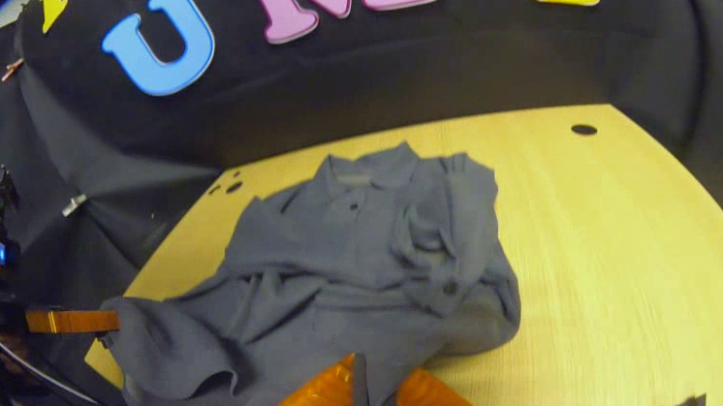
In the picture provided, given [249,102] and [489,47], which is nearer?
[489,47]

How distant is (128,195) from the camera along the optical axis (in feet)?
2.491

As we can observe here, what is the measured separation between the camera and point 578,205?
13.31 inches

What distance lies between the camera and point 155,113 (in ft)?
2.197

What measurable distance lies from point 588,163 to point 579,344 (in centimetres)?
34.4

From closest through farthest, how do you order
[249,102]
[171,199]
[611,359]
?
[611,359]
[249,102]
[171,199]

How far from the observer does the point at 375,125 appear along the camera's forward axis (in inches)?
27.92

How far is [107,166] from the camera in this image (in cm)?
68.3

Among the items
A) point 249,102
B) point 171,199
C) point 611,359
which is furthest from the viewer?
point 171,199

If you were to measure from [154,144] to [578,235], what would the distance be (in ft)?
3.258

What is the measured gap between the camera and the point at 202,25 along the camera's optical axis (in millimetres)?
490

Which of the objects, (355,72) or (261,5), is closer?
(261,5)

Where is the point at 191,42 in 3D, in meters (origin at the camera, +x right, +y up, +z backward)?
(-0.372, 0.408, -0.522)

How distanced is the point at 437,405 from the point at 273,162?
2.578 ft

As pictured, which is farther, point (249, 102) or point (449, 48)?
point (249, 102)

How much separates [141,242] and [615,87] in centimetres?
142.9

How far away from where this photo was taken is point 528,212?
0.364 metres

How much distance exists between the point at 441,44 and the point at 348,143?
341 mm

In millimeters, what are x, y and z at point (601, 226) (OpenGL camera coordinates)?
(289, -25, -294)

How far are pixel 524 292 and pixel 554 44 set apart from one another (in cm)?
54.8

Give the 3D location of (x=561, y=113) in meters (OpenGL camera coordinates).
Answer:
(0.431, 0.231, -0.552)

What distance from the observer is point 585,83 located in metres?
0.511

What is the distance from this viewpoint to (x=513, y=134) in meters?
0.542
